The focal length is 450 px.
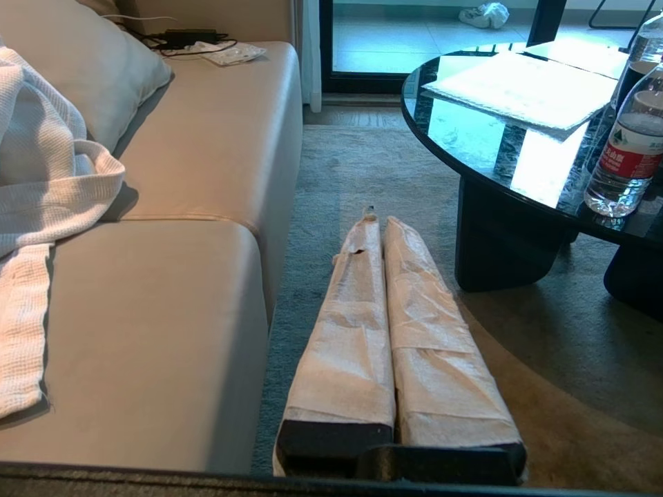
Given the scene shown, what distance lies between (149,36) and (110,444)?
3.688ft

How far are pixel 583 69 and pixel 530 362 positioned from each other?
71.4 cm

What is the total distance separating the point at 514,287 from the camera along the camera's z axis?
114.2 cm

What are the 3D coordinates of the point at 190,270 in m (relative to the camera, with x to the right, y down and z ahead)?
(-0.168, 0.027, 0.539)

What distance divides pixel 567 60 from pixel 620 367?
2.476 ft

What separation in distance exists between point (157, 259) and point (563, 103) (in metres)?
0.836

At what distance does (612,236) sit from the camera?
591 mm

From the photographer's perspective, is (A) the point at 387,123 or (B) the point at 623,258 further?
(A) the point at 387,123

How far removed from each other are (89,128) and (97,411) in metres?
0.463

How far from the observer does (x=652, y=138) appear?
53.7 centimetres

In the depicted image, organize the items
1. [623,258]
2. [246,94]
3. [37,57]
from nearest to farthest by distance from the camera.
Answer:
[37,57]
[246,94]
[623,258]

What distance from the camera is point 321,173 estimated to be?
5.193 feet

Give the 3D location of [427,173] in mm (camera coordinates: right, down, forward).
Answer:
(340, -266, 1595)

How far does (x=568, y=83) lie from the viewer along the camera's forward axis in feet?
3.289

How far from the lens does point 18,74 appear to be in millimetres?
551

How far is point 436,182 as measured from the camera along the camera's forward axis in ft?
5.068

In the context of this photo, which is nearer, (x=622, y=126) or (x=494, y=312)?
(x=622, y=126)

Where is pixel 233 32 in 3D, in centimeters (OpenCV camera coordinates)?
(-26.7, -58.4, 122.1)

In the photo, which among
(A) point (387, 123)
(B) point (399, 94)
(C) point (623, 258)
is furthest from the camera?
(B) point (399, 94)

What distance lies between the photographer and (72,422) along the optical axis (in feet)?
1.216

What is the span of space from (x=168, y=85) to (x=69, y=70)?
0.924 feet

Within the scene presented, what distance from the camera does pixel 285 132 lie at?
3.127 feet
